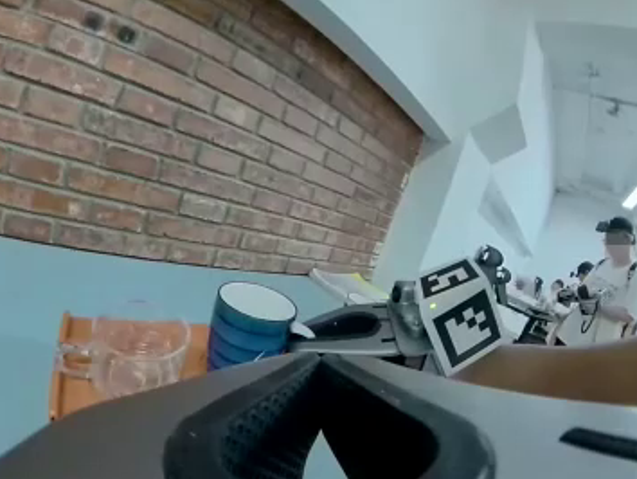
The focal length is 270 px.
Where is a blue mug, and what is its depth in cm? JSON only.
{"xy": [254, 317], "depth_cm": 20.8}
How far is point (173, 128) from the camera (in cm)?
51.2
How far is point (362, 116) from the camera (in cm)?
83.0
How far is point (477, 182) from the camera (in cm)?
112.1
